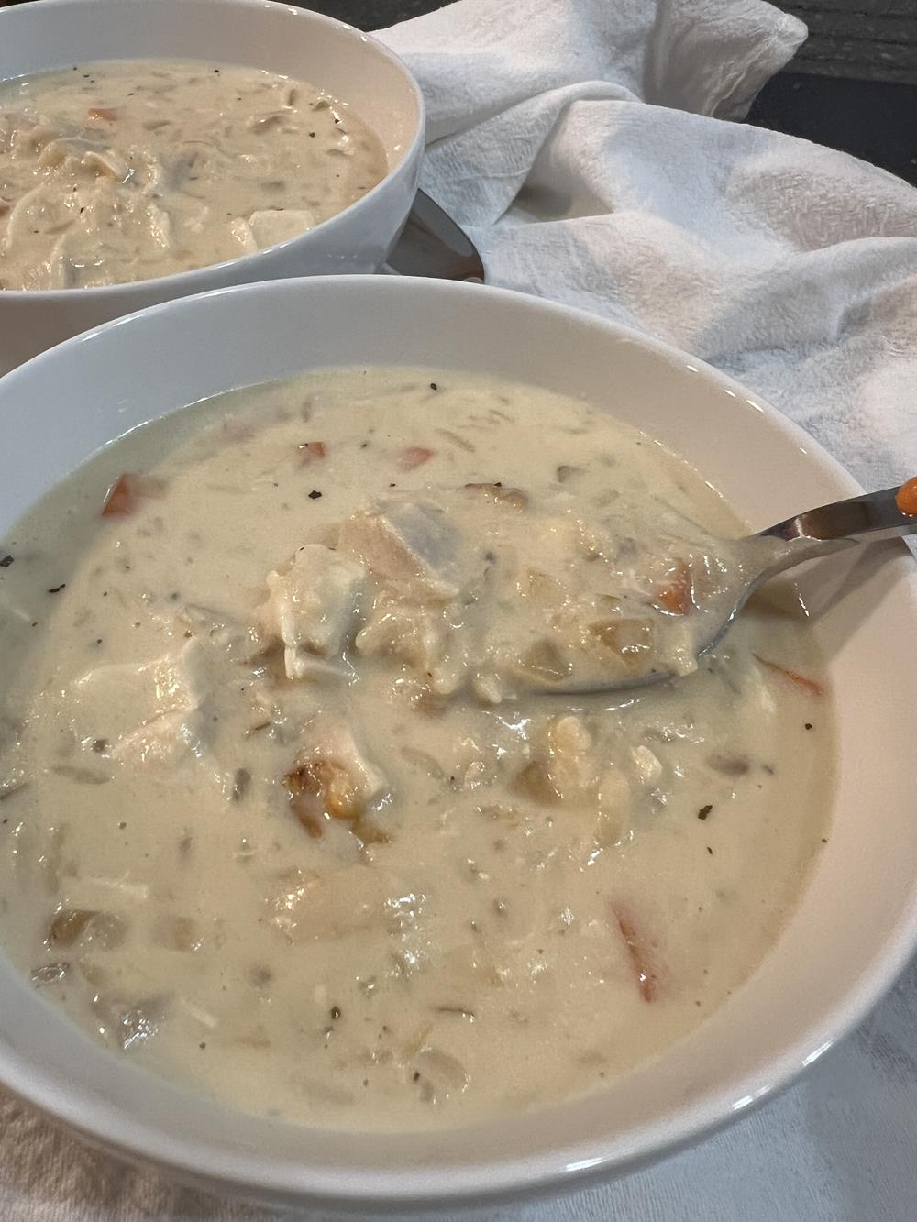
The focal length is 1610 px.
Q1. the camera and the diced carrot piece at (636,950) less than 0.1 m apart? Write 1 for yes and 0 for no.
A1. 0

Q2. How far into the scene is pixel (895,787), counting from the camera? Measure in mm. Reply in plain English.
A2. Pixel (895,787) sits 259 mm from the camera.

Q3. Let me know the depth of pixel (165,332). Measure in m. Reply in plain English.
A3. The range from the camera to pixel (165,332) is 0.322 m.

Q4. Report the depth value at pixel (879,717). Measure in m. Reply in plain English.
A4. Looking through the camera, pixel (879,717) is about 0.272 m away.

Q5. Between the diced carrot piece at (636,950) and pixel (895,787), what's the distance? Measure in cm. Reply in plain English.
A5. Straight-line distance, the diced carrot piece at (636,950) to pixel (895,787): 5.1 cm.

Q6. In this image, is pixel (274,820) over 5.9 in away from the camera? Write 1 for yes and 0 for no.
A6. 1

